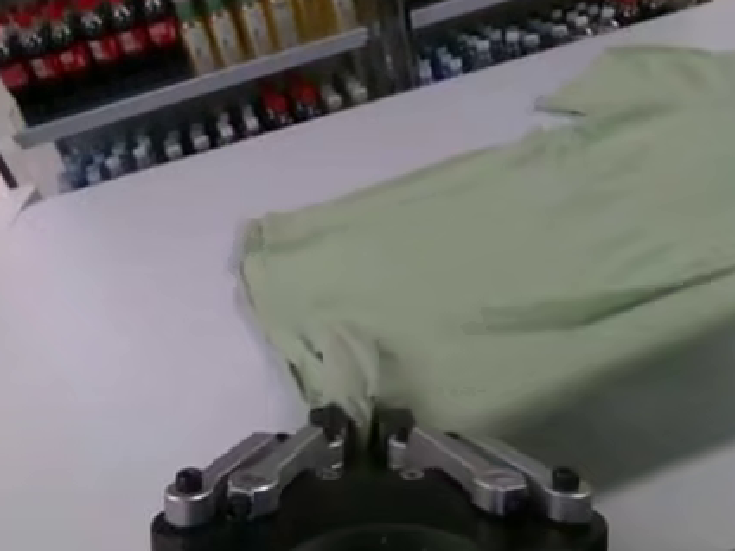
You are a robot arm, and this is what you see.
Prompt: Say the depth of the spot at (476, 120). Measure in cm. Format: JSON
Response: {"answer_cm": 59.1}

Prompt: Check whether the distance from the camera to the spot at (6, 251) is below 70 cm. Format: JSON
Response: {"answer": true}

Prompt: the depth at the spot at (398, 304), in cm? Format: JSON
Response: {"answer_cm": 35.9}

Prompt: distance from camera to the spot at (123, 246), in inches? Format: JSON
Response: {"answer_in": 20.4}

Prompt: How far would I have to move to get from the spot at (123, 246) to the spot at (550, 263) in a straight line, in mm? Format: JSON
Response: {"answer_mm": 376}

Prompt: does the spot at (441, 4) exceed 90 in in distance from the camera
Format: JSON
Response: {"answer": false}

